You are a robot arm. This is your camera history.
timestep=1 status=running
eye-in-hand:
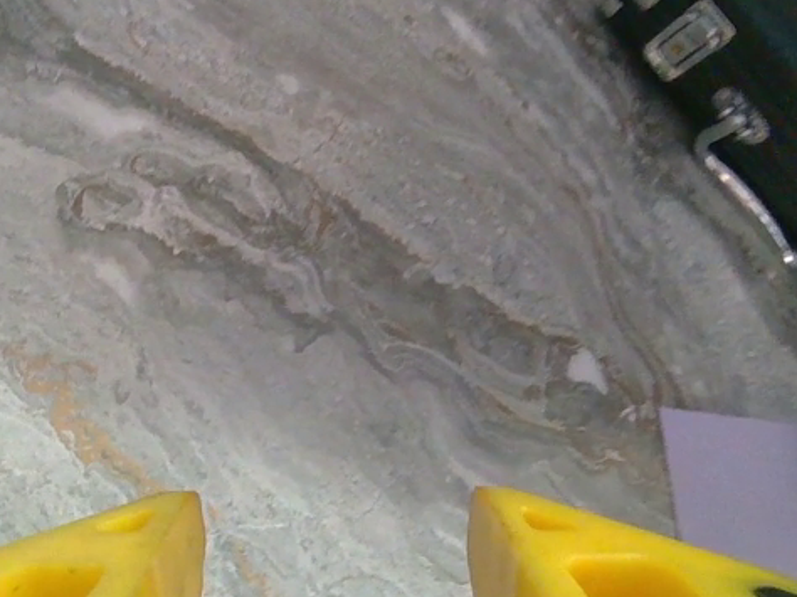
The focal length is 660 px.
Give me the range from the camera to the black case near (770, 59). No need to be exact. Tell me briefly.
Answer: It's 33cm away.
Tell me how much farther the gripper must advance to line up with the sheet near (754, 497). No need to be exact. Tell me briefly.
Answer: It's 16cm.
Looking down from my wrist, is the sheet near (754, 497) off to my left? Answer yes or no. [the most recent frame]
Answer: No
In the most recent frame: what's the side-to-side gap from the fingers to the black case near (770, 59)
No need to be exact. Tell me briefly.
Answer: Around 22cm to the right.
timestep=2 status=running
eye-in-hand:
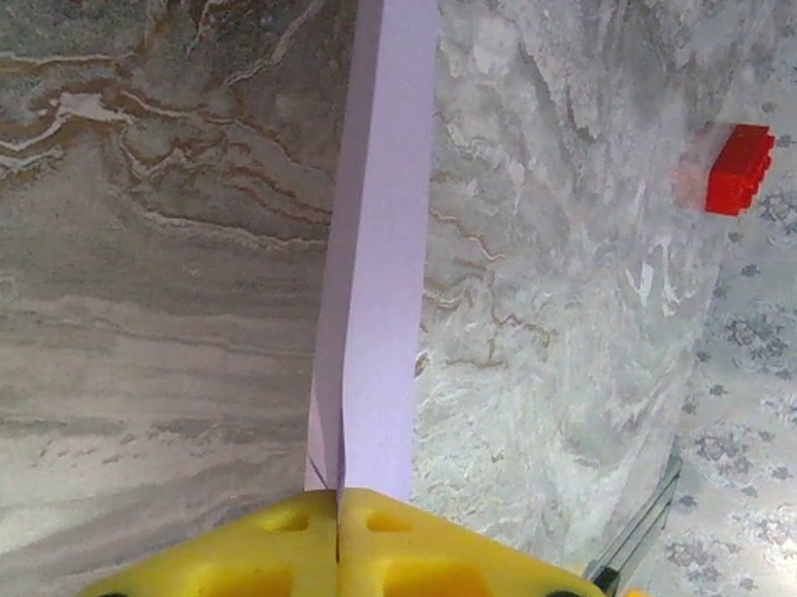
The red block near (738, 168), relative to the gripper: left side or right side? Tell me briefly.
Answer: Looks like right.
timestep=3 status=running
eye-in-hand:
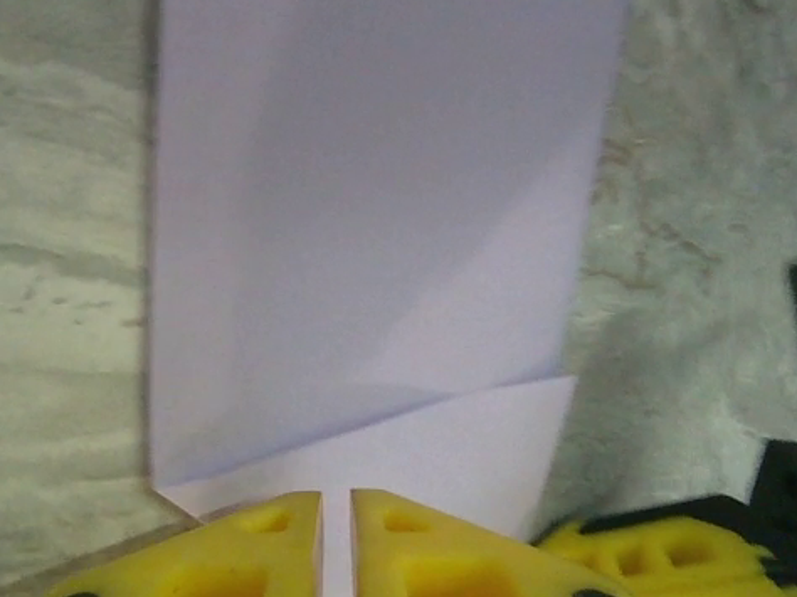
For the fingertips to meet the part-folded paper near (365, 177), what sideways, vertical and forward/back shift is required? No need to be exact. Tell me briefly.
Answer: 0cm to the right, 4cm up and 3cm forward, relative to the hand.
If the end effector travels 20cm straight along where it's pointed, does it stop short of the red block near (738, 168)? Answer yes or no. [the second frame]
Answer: Yes
